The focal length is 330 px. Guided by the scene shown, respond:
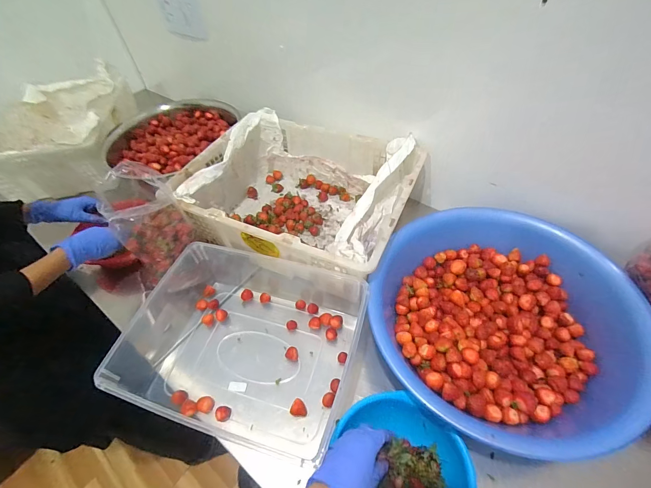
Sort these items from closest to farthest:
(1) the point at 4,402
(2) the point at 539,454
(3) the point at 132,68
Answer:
(2) the point at 539,454, (1) the point at 4,402, (3) the point at 132,68

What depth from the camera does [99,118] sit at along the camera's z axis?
906mm

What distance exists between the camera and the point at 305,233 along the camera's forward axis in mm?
788

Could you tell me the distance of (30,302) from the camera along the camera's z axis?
988 millimetres

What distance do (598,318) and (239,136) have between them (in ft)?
2.65

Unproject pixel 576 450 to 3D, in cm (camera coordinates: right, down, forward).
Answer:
(30.4, 25.0, 39.7)

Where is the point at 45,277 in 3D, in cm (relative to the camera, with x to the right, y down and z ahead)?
(-49.5, 5.9, 57.9)

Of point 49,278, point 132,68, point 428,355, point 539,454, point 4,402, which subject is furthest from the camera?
point 132,68

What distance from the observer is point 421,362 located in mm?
527

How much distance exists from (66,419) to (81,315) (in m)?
0.42

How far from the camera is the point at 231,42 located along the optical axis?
105.0cm

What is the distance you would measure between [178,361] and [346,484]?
392 millimetres

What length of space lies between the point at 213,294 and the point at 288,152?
419mm

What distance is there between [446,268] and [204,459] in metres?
1.10

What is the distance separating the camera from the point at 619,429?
1.368 ft

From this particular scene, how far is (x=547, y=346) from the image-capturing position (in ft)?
1.82

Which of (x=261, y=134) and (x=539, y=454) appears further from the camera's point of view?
(x=261, y=134)

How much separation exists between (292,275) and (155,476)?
98.3 centimetres

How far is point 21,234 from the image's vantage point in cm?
83.0

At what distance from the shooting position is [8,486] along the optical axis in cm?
109.2

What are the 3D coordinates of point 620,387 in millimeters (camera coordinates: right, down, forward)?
(425, 207, 472)

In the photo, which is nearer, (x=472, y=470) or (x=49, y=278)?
(x=472, y=470)

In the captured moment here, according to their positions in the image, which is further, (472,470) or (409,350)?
(409,350)
